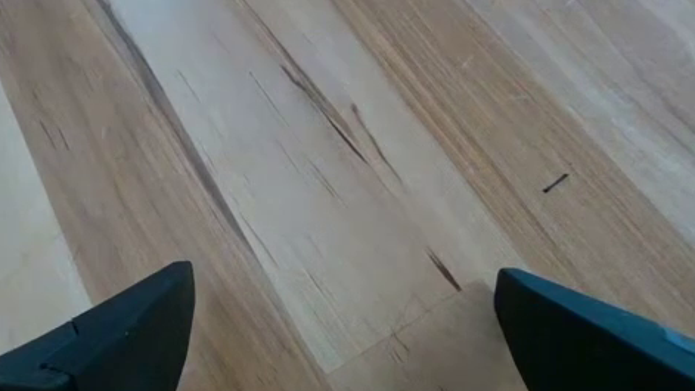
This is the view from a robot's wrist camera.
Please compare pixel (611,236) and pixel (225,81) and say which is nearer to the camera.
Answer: pixel (611,236)
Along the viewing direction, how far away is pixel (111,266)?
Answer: 12.7 cm
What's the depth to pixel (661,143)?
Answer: 12.6 cm
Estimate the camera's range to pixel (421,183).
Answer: 12.7 cm
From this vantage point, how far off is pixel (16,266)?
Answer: 12.9 cm
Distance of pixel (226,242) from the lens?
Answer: 12.7 cm
